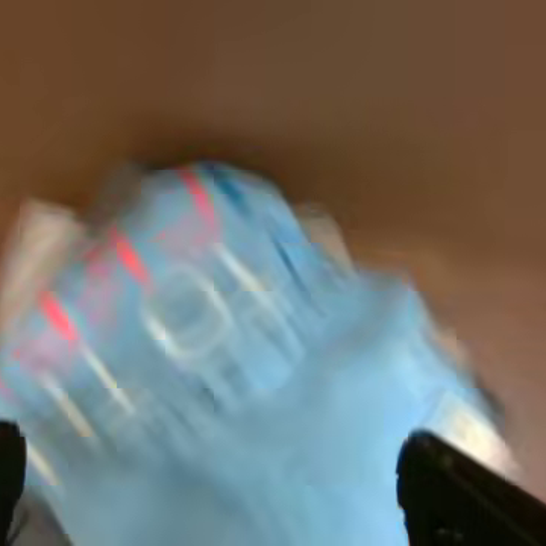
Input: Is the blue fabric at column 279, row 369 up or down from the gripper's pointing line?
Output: Down
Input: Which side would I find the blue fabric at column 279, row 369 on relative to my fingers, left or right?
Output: Right
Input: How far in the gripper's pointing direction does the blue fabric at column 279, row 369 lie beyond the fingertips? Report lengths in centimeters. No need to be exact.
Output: 15 centimeters
